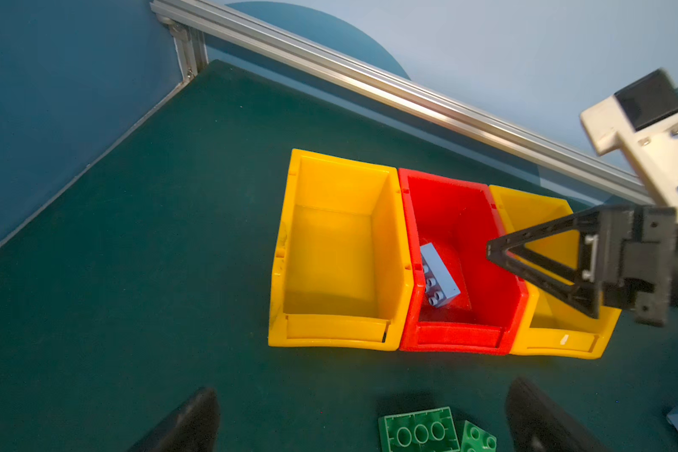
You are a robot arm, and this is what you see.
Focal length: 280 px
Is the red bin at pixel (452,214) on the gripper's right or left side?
Right.
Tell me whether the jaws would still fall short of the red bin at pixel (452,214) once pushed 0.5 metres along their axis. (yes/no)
No.
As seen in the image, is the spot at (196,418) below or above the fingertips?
Below.
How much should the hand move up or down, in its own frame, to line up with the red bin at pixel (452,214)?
Down: 0.072 metres.
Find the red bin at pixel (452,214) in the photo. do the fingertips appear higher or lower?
Lower.
